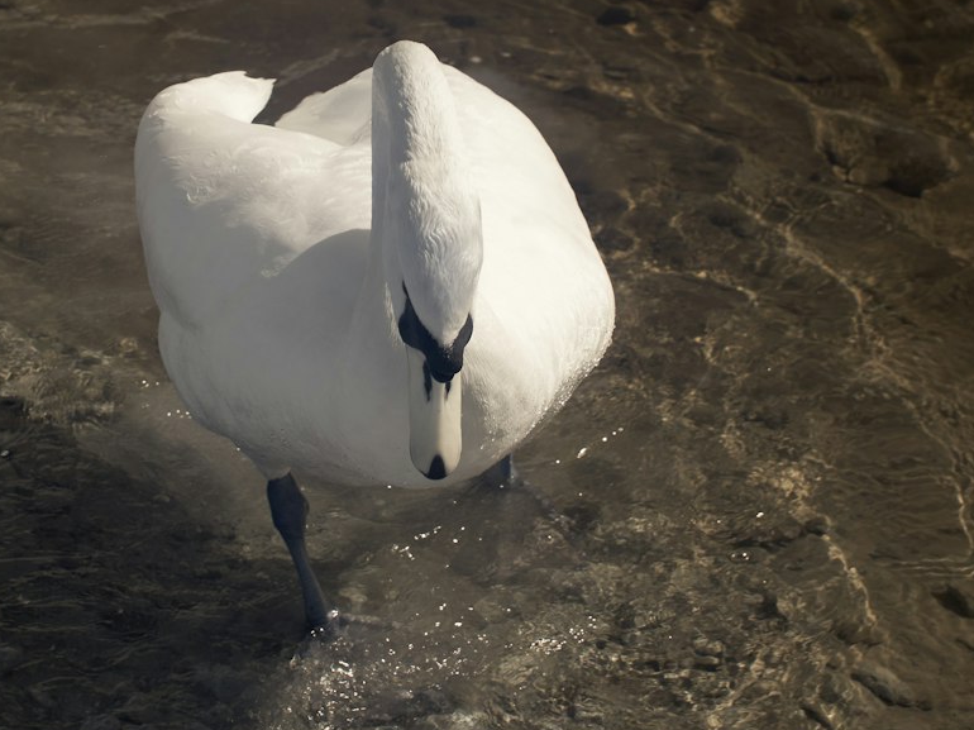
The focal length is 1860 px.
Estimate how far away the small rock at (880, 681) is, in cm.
383.8
